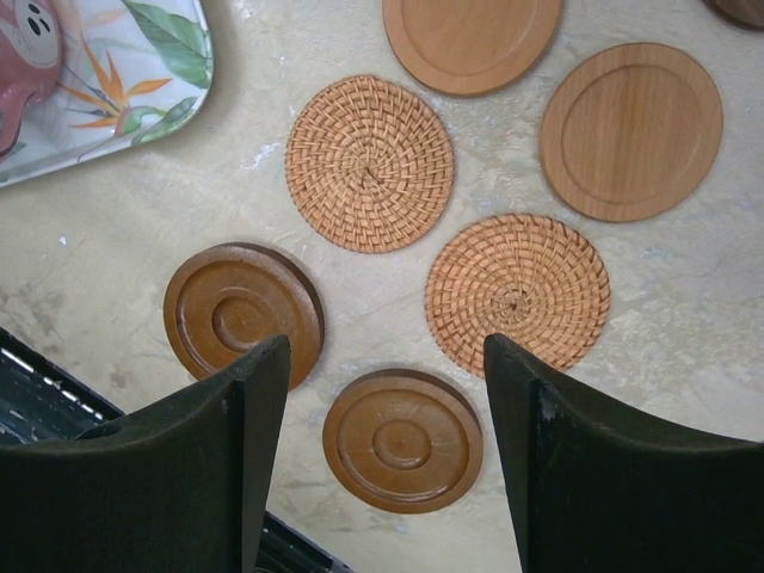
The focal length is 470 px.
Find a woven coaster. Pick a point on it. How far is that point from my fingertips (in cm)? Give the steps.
Where the fingertips would meet: at (386, 342), depth ≈ 15.0 cm
Woven coaster: at (370, 154), depth ≈ 26.7 cm
Ahead = object depth - fingertip depth = 26.7 - 15.0 = 11.7 cm
Right of the fingertips ≈ -1.0 cm
Down from the fingertips ≈ -9.5 cm
Total distance = sqrt(ahead^2 + right^2 + down^2) = sqrt(11.7^2 + (-1.0)^2 + (-9.5)^2) = 15.1 cm
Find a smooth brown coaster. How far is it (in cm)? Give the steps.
Location: (401, 432)
Edges: (324, 441), (481, 441)
Span in the image = 481 - 324 = 157 px
Physical span ≈ 10.7 cm
Depth = focal length * physical span / span in the image = 470 * 10.7 / 157 = 32.0 cm
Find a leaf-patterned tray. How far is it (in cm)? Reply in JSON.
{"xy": [136, 76], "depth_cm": 27.5}
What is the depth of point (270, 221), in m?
0.294
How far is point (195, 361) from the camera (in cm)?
32.2
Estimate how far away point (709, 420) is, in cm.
29.0
